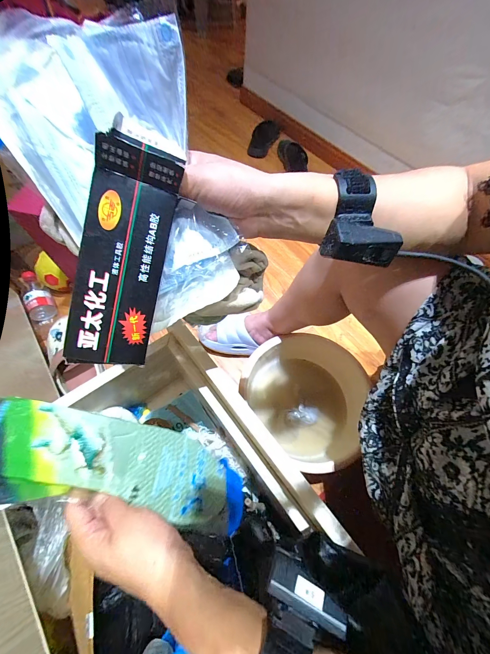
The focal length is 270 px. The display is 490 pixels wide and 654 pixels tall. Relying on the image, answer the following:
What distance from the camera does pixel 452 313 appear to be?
31.8 cm

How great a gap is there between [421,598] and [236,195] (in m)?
0.43

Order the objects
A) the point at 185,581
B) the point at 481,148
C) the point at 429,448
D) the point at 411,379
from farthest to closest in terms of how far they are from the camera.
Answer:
the point at 481,148, the point at 411,379, the point at 429,448, the point at 185,581

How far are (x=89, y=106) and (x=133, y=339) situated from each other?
17.2cm

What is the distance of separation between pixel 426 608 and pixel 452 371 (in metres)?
0.23

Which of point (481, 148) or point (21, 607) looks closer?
point (21, 607)

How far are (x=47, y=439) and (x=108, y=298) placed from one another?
15.3 centimetres

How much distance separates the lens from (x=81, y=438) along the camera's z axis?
271 millimetres

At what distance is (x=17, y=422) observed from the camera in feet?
0.82

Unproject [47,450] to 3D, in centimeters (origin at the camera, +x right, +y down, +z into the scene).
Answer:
(-18.3, 11.4, 25.1)

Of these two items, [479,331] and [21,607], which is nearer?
[21,607]

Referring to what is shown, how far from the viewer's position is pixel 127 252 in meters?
0.22

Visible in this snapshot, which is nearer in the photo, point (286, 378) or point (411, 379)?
point (411, 379)

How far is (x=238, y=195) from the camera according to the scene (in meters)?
0.23

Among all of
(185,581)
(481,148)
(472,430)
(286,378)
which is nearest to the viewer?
(185,581)

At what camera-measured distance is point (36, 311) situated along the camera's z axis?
0.72m

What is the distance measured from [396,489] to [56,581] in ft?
1.32

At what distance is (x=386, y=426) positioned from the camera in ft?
1.26

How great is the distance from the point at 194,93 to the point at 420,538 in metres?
1.82

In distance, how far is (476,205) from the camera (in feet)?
0.85

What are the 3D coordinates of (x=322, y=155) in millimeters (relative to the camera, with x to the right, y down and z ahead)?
(353, -780, 1235)

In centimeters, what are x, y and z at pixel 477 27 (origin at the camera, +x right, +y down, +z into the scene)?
(52.1, -66.9, 60.7)

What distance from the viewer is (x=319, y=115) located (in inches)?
46.31
